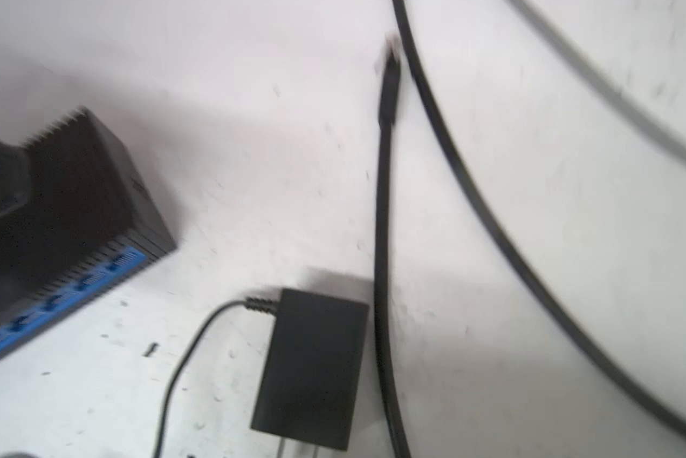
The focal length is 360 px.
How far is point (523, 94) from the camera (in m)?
0.187
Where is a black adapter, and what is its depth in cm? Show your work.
Pixel: (310, 373)
Opposite edges: (262, 380), (355, 399)
Span in pixels = √((355 − 262)² + (399 − 380)²) = 95 px
Real span ≈ 3.3 cm
Depth = focal length × real span / span in pixels = 360 × 3.3 / 95 = 12.5 cm
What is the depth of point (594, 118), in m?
0.181
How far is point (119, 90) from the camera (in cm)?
20.0
